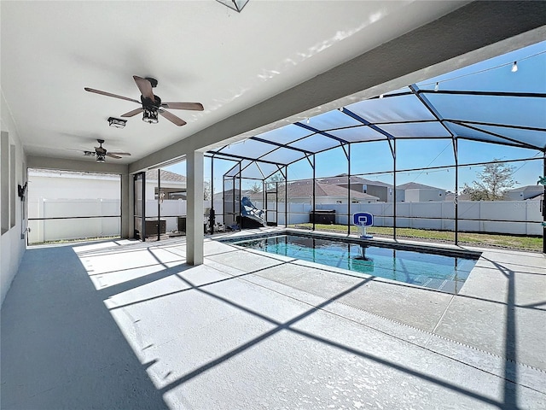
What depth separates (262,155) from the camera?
930 cm

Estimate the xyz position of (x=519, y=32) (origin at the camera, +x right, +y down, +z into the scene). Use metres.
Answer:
(1.57, -1.09, 1.60)

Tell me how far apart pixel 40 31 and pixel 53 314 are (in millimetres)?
2738

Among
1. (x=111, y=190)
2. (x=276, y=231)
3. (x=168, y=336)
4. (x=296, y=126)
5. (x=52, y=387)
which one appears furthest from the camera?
(x=111, y=190)

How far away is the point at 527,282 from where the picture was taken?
12.0 feet

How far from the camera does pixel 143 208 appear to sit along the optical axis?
7.93 m

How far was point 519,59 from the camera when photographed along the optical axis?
2643mm

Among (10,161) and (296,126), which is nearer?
(10,161)

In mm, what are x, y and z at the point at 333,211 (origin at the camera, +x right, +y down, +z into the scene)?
(3604, 378, 14875)

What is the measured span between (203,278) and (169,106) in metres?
2.52

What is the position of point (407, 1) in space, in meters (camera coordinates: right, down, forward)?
(0.94, -1.42, 1.76)

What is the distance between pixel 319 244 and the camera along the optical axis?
312 inches

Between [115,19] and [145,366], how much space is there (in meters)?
2.60

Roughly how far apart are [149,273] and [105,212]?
7138mm

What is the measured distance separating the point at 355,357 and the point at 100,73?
364 centimetres

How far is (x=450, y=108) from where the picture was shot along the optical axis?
4.43 m

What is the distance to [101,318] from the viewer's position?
2.65m

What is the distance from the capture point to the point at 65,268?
15.3 ft

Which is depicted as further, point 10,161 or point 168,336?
point 10,161

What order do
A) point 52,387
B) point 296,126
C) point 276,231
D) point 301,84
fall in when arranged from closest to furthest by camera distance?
point 52,387 → point 301,84 → point 296,126 → point 276,231

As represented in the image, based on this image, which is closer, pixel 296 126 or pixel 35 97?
pixel 35 97

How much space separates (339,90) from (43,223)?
33.3ft

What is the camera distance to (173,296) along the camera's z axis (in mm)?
3209
